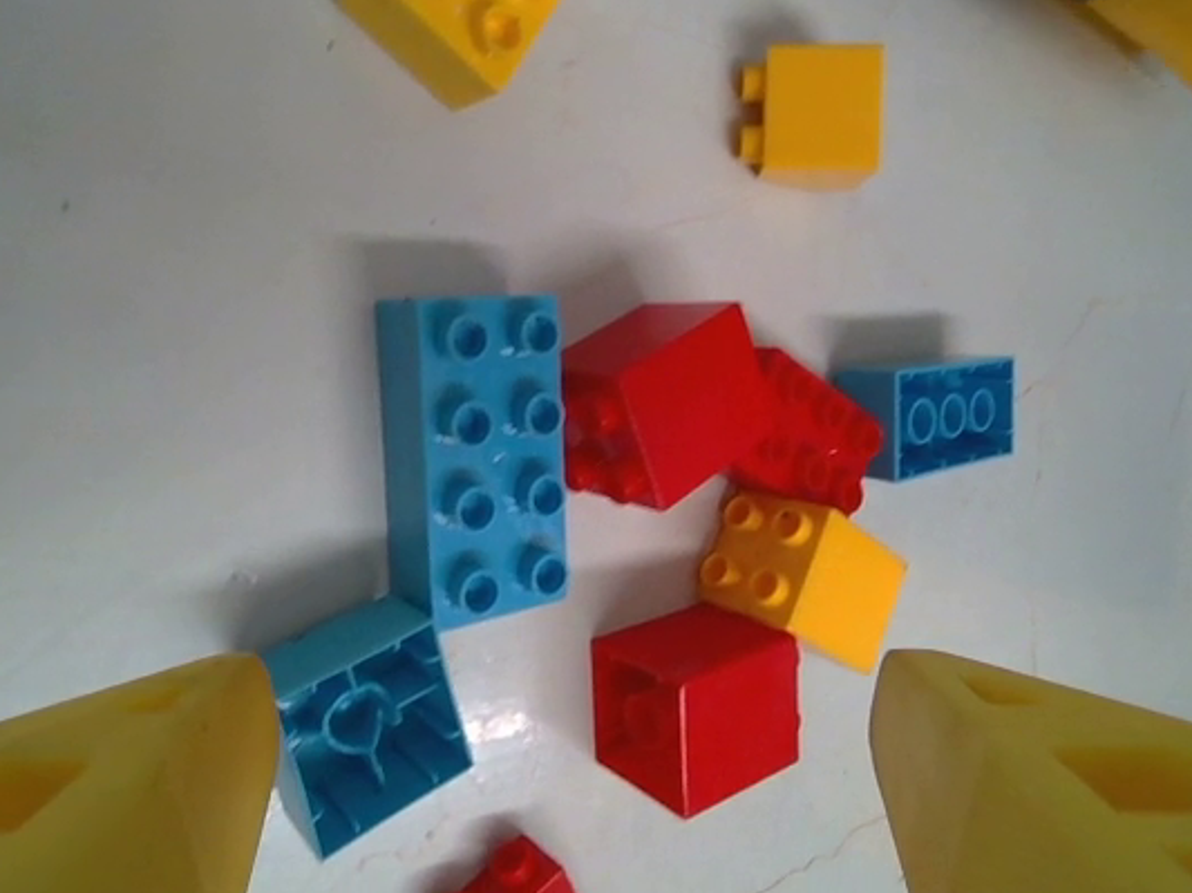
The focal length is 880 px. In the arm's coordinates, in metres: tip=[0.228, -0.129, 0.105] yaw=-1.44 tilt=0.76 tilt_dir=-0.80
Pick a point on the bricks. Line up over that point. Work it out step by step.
Bricks: at (475, 450)
Spot straight below the gripper: (281, 548)
Gap right in the picture ≈ 0.031 m
Gap up in the picture ≈ 0.018 m
Picture right, in the arm's axes = (cos(yaw), sin(yaw)) = (cos(-1.44), sin(-1.44)) = (0.130, -0.991)
Picture up, in the arm's axes = (-sin(yaw), cos(yaw)) = (0.991, 0.130)
Move = gap right * picture right + gap up * picture up = 0.031 * (0.130, -0.991) + 0.018 * (0.991, 0.130) = (0.022, -0.028) m
Target = tip + move = (0.228, -0.129) + (0.022, -0.028) = (0.250, -0.157) m
Distance to move = sqrt(0.022^2 + (-0.028)^2) = 0.036 m
Lined up to begin with (within 0.02 m)? 0.036 >= 0.02, so no
